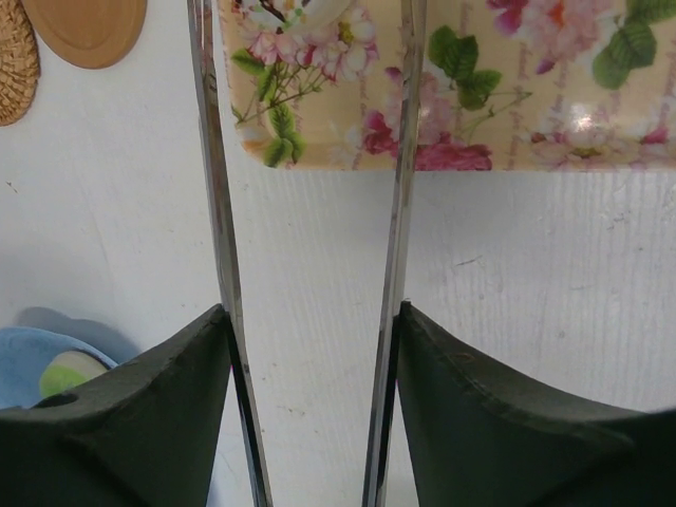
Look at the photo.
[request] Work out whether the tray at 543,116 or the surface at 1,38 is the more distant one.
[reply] The surface at 1,38.
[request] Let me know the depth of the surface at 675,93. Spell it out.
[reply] Seventeen centimetres.
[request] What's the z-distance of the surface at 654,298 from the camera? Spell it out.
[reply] Twenty centimetres.
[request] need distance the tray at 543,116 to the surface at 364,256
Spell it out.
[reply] Eleven centimetres.
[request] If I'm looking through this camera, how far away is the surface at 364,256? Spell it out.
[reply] Twenty-five centimetres.
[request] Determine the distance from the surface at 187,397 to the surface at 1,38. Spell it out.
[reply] Thirty-one centimetres.
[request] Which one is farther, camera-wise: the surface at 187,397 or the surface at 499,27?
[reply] The surface at 499,27.
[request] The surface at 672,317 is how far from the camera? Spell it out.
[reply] Twenty centimetres.
